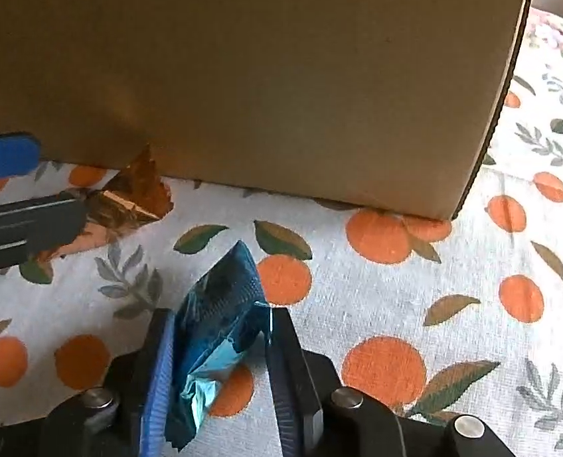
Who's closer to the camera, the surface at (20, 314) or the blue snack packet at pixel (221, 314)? The blue snack packet at pixel (221, 314)
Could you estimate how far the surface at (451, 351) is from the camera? Approx. 124 millimetres
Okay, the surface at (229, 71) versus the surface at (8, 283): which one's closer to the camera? The surface at (229, 71)
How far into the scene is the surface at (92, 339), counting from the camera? Approx. 128 millimetres
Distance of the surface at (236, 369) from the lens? Approx. 122 millimetres
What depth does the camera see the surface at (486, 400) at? Approx. 112 millimetres
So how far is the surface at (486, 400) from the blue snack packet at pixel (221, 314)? Approx. 90 millimetres
